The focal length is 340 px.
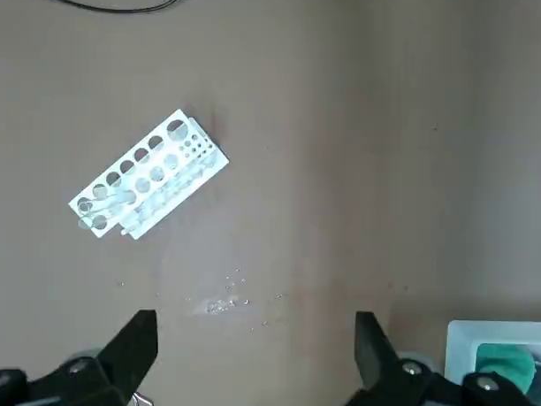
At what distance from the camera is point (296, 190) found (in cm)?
61.0

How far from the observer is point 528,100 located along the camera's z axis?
0.589m

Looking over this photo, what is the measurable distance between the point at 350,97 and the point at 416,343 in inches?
18.72

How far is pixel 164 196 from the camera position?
1.972 feet

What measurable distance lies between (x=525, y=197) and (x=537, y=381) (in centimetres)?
35.8

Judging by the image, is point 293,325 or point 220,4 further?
point 293,325

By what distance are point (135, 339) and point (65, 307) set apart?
0.633 meters

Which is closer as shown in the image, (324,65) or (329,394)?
(324,65)

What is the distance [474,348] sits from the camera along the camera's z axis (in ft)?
1.799

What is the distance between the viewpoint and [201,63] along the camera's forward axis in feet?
1.915

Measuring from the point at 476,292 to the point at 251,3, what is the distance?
2.155ft

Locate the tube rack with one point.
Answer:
(148, 186)

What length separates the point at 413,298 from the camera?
63.4cm

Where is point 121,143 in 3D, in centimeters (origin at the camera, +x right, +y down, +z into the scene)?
(-26.0, -10.3, 60.1)

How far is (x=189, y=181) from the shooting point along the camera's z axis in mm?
601

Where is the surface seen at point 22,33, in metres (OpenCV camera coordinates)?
(-0.414, -0.284, 0.579)

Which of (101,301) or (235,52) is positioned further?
(101,301)

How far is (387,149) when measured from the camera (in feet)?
1.969
